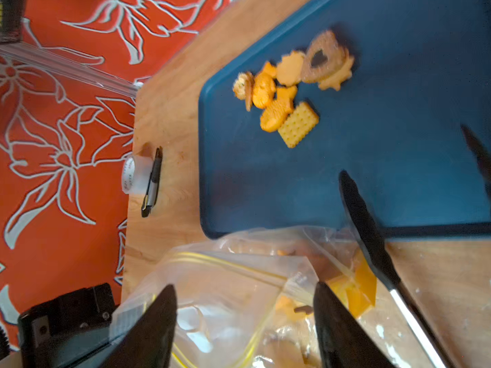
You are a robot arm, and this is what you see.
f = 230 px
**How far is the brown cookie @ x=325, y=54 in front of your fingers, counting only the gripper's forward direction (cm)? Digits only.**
21.0

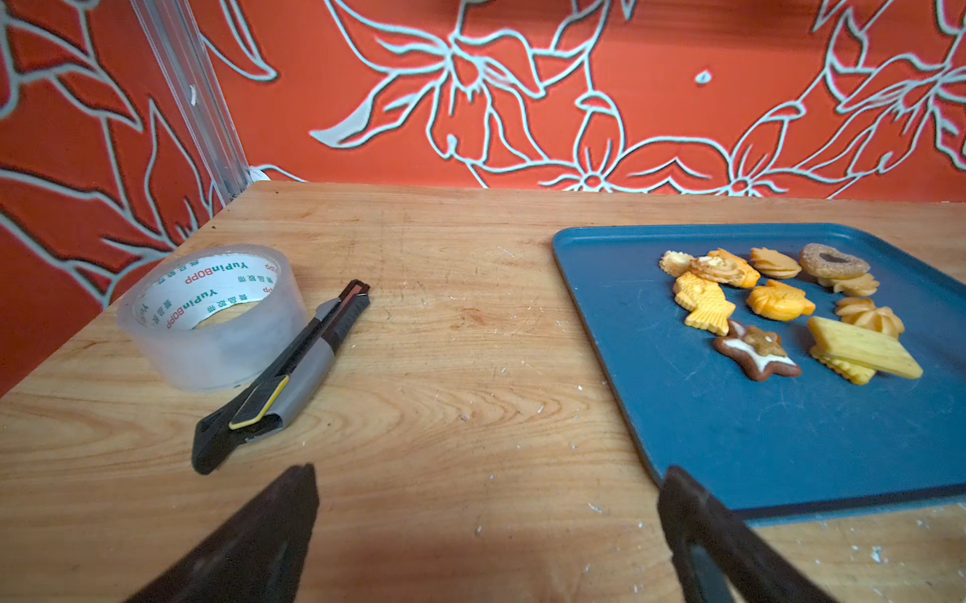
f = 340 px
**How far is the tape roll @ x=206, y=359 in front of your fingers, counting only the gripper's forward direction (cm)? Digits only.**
9.8

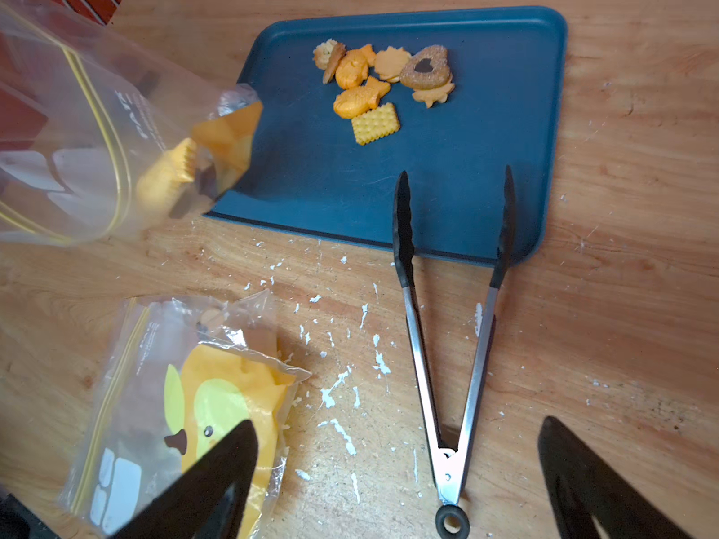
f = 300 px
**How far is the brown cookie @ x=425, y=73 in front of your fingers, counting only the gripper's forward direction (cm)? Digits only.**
28.6

